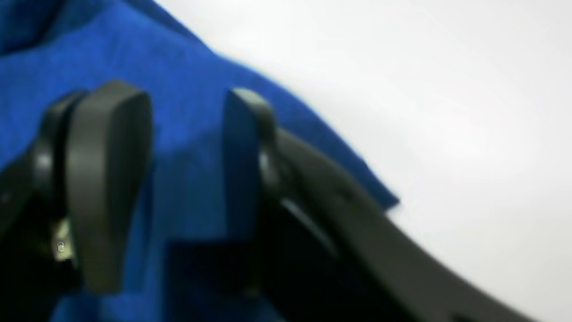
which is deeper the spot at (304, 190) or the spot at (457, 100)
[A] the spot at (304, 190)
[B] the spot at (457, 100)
[B]
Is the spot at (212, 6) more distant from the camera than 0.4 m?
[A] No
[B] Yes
[A]
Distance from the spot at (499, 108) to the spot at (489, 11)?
0.028 m
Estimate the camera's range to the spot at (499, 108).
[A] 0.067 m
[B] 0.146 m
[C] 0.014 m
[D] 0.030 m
[B]
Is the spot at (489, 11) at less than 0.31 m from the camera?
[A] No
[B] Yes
[B]
